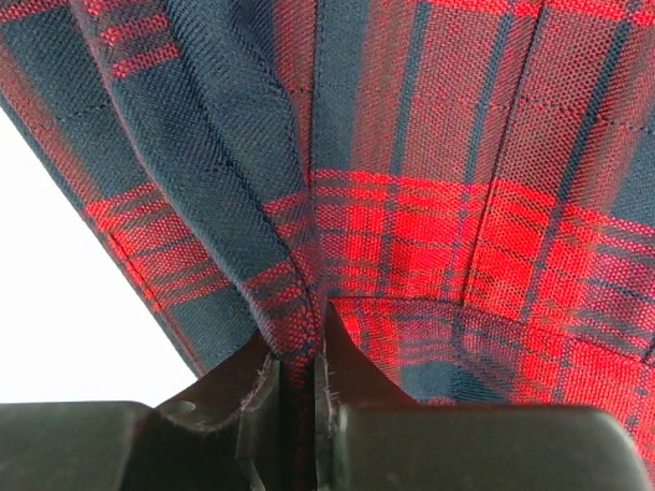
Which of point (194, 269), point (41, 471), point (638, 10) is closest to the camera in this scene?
point (41, 471)

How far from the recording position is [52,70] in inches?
4.00

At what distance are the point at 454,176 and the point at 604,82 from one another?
0.038 meters

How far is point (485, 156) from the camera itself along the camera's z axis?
11.7 centimetres

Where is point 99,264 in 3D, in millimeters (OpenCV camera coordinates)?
(-73, 6, 154)

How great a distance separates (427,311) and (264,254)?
0.060 meters

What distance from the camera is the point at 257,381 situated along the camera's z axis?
0.273ft

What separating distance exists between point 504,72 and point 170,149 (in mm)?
74

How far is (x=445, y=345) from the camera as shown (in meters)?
0.145

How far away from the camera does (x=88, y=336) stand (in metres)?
0.165

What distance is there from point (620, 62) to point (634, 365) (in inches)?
3.16

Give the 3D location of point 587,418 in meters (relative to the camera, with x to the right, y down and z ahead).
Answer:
(0.017, 0.011, 0.030)

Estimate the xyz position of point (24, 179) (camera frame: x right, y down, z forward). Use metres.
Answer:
(-0.089, -0.019, 0.138)

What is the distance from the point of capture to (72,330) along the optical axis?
0.163 m

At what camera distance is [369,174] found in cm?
12.3

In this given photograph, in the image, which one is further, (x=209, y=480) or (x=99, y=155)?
(x=99, y=155)

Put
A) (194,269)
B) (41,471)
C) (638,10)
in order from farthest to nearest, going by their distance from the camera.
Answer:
1. (194,269)
2. (638,10)
3. (41,471)

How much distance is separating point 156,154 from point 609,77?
3.81 inches

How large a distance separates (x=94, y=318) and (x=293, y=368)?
96 mm

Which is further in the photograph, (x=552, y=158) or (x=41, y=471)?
(x=552, y=158)

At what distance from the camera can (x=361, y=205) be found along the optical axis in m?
0.128

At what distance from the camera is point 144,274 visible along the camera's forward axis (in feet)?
0.422
